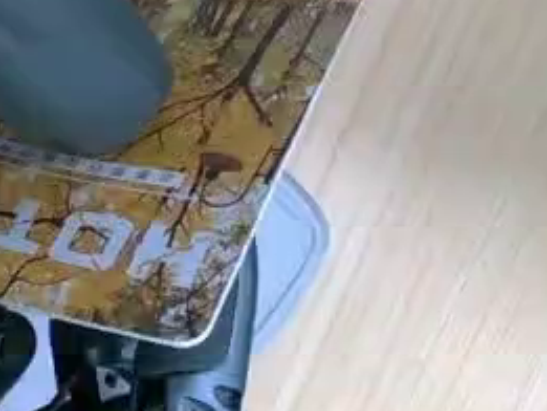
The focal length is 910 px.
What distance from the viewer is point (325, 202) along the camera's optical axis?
0.778 feet

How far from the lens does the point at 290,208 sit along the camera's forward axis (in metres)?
0.223

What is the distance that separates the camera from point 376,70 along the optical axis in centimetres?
24.8

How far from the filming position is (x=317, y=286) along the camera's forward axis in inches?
9.26

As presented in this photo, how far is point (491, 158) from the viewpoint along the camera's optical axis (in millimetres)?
270

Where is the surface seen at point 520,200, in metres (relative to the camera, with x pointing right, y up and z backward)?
(0.071, 0.001, -0.277)

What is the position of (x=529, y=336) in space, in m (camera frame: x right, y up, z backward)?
(0.075, -0.040, -0.281)

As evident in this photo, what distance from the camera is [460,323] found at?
0.866 ft

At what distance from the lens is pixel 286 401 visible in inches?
9.03

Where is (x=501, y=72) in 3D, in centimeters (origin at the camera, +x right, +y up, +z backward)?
(6.3, 3.7, -27.3)

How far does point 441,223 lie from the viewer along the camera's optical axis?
0.851 feet

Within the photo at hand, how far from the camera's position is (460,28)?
0.263 meters
